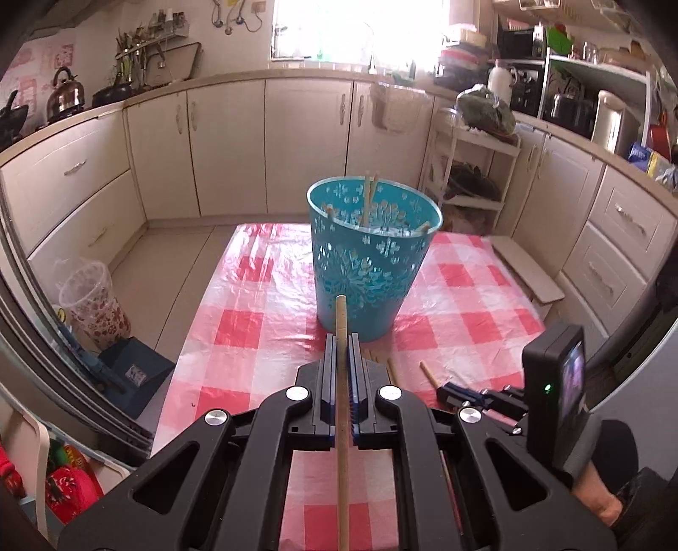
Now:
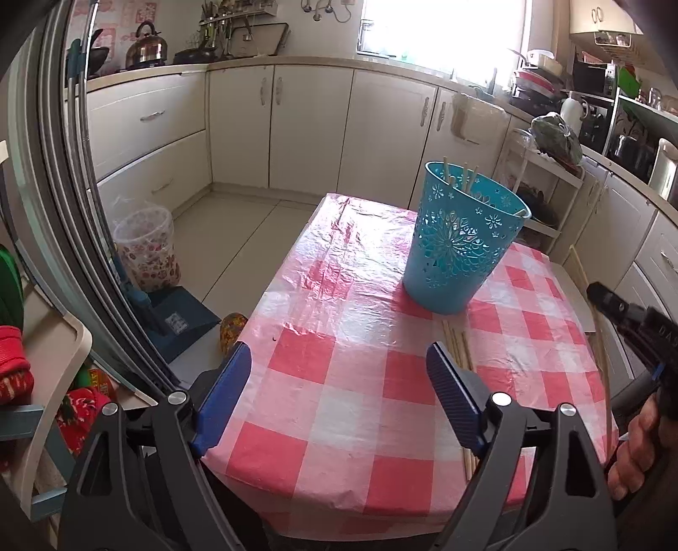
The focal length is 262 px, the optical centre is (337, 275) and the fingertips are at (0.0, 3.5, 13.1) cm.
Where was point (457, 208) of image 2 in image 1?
[341, 241]
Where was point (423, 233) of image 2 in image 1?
[319, 267]
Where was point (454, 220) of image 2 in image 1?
[342, 254]
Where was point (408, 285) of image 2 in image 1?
[322, 319]
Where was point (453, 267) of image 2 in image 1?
[357, 300]
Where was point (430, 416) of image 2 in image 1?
[357, 459]
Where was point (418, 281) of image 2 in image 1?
[328, 316]
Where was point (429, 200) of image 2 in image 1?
[315, 233]
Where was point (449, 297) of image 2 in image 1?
[367, 324]
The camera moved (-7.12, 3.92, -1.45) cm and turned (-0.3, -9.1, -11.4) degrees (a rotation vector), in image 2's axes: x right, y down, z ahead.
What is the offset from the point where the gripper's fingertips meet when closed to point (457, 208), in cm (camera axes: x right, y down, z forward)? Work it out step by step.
Match in image 1: (341, 241)
Lens distortion: too large to triangulate
Estimated depth ≈ 22.8 cm
Right of the camera ≈ 11.5 cm
Down from the camera ≈ -6.5 cm
From the fingertips = (right, down, depth) − fingertips = (11.5, -6.5, 22.8) − (0.0, 3.5, 13.1) = (11.5, -10.0, 9.7) cm
Would closing now pinch that exact spot? no
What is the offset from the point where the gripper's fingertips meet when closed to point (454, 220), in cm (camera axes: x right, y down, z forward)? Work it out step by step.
Match in image 1: (342, 254)
Lens distortion: too large to triangulate
Estimated depth ≈ 23.6 cm
Right of the camera ≈ 11.6 cm
Down from the camera ≈ -5.5 cm
From the fingertips = (right, down, depth) − fingertips = (11.6, -5.5, 23.6) − (0.0, 3.5, 13.1) = (11.6, -9.0, 10.5) cm
Would closing now pinch that exact spot? no
